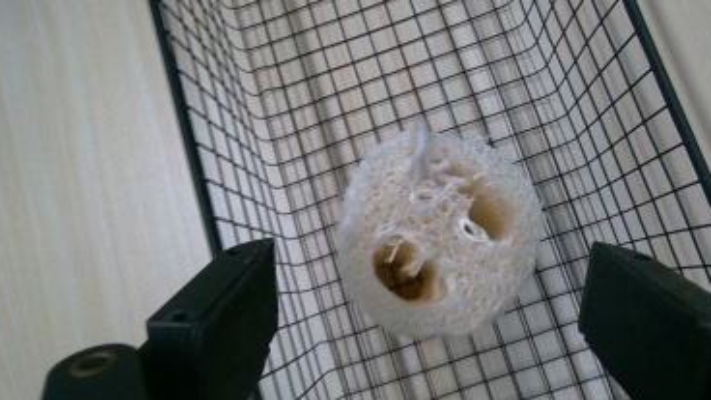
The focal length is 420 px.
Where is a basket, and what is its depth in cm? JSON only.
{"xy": [304, 78], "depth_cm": 21.9}
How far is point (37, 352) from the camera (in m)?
0.216
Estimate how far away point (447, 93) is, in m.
0.211
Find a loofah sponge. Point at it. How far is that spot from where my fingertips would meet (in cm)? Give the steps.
Where the fingertips would meet: at (420, 256), depth ≈ 11.2 cm
Loofah sponge: at (441, 221), depth ≈ 12.3 cm
Forward = object depth - fingertip depth = 12.3 - 11.2 = 1.1 cm
Right of the fingertips ≈ 0.7 cm
Down from the fingertips ≈ -1.0 cm
Distance = √(forward² + right² + down²) = √(1.1² + 0.7² + (-1.0)²) = 1.6 cm
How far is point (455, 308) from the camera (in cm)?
12.4
